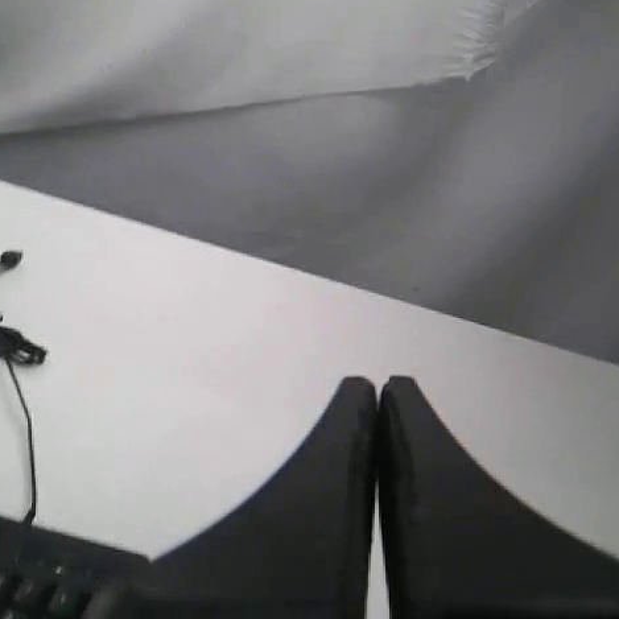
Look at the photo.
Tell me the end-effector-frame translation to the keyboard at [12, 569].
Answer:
19.8 centimetres left, then 20.9 centimetres down, then 18.8 centimetres forward
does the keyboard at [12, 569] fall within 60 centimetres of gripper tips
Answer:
Yes
